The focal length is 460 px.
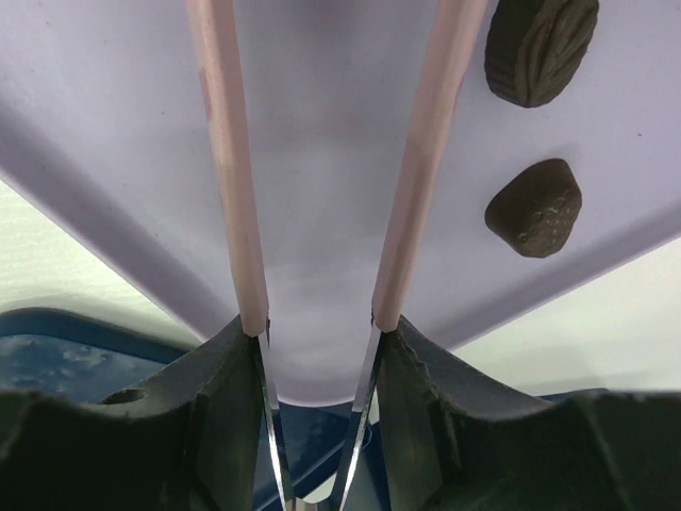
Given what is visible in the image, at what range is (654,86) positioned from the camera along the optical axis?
0.15 metres

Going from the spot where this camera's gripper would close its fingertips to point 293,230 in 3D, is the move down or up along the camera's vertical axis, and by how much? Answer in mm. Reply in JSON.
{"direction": "up", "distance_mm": 26}

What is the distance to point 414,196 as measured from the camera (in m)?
0.10

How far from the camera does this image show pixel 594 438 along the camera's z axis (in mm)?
33

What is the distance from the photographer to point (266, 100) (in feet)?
0.40

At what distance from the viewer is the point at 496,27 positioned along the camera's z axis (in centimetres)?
12.2

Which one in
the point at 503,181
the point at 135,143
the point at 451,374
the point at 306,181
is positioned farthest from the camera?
the point at 503,181

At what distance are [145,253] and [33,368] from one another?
6.6 centimetres

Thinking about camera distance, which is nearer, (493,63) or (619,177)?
(493,63)

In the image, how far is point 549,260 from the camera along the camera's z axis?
195 mm

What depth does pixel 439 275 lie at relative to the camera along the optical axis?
0.605ft

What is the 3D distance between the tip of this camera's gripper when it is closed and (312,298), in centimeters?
2.5

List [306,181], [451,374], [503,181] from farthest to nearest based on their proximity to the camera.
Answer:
[503,181], [306,181], [451,374]

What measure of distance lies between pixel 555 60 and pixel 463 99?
26 millimetres

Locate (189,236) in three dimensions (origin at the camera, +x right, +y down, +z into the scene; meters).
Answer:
(-0.047, -0.006, 0.141)

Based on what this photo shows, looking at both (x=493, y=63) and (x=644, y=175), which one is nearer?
(x=493, y=63)

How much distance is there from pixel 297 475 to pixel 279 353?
0.372ft

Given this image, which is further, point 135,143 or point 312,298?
point 312,298

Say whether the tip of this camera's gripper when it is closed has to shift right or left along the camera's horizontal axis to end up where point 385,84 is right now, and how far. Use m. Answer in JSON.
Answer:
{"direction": "right", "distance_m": 0.019}

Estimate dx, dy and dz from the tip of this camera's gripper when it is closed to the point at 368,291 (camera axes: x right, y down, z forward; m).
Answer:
(0.018, -0.003, 0.030)

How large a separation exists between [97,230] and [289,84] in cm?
6.6

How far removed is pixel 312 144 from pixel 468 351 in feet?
0.48

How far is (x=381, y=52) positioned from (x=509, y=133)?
5.3cm

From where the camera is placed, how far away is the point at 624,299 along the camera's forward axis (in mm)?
237

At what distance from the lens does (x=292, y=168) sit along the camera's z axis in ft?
0.45

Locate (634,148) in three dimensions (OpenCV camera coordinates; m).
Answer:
(0.105, -0.038, 0.167)

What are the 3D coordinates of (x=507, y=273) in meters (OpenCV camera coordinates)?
(0.069, 0.007, 0.194)
